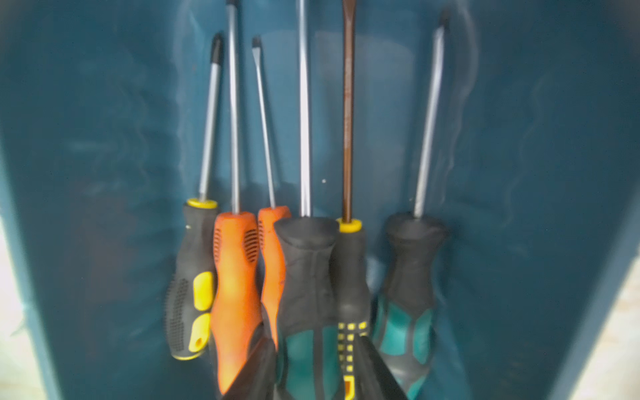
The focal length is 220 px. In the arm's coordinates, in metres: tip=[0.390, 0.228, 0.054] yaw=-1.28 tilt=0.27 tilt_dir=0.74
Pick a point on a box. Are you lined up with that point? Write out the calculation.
Box: at (103, 173)
Where the gripper would land: (317, 340)
Error right in the image: about -0.079 m
Error up in the image: about 0.064 m
Image right, in the arm's axes = (cos(yaw), sin(yaw)) = (cos(-1.28), sin(-1.28)) = (0.287, -0.958)
Image up, in the arm's axes = (-sin(yaw), cos(yaw)) = (0.958, 0.287)
Move = error right * image right + error up * image up = -0.079 * (0.287, -0.958) + 0.064 * (0.958, 0.287) = (0.039, 0.094) m
Target = tip + move = (0.390, 0.228) + (0.039, 0.094) = (0.429, 0.322) m
Distance to move = sqrt(0.039^2 + 0.094^2) = 0.102 m
Lined up (within 0.02 m)? 0.102 >= 0.02, so no
